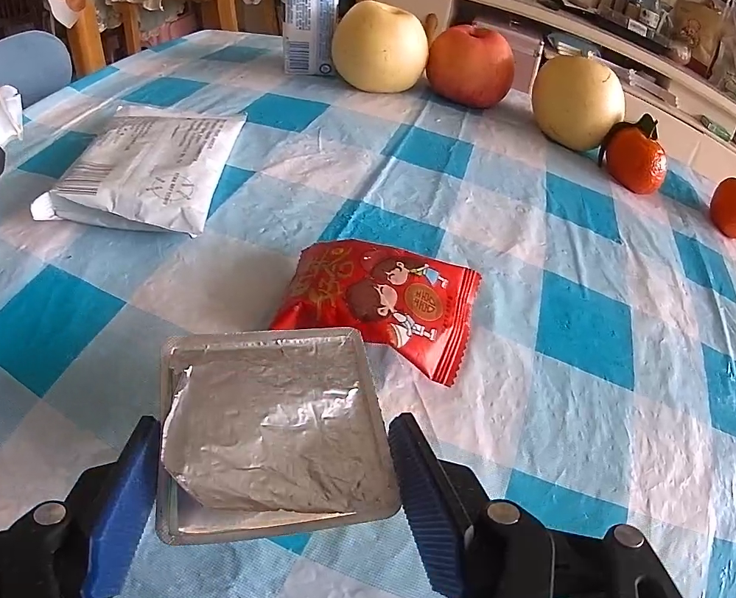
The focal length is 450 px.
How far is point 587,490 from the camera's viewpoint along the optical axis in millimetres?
145

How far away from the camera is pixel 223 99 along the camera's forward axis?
0.31 meters

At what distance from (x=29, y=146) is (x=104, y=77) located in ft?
0.43

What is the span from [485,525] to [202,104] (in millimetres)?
334

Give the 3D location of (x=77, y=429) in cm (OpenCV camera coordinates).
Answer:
(-9.9, 4.6, 12.9)

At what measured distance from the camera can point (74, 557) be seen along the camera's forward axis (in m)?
0.05

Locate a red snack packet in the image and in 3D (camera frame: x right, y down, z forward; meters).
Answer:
[379,300], at (0.004, 0.001, 0.161)

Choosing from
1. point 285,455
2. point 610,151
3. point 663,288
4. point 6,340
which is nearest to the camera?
point 285,455

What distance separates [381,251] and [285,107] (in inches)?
7.59

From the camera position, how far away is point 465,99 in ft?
1.13

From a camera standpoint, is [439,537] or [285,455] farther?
[285,455]

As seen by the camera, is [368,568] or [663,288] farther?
[663,288]

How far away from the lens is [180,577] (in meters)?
0.11

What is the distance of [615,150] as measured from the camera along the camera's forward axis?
30.2cm

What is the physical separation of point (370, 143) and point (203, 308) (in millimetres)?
169

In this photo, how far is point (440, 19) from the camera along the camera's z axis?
1.15m

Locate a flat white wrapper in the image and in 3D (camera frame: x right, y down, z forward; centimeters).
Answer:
[152,171], at (-10.8, -6.7, 20.7)

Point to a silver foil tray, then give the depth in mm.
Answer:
[273, 426], 106 mm

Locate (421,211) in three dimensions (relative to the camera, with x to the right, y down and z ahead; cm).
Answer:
(3.0, -4.6, 23.9)

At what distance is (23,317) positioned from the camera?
0.508 ft
